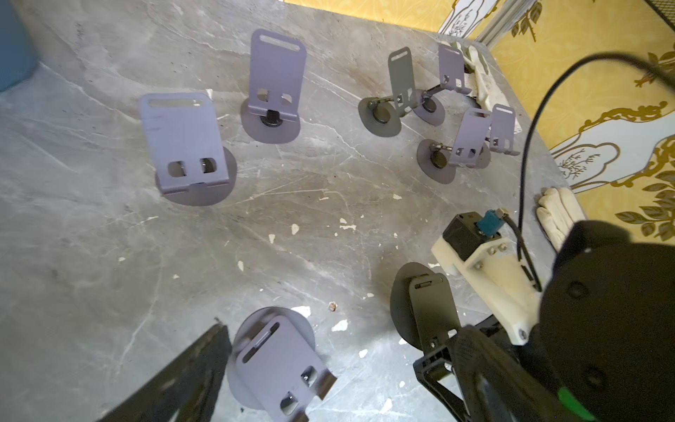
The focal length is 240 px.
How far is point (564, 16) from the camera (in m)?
0.570
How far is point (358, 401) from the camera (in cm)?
25.0
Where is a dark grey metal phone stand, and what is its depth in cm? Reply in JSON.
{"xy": [270, 119], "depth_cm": 32.0}
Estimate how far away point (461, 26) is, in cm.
66.1
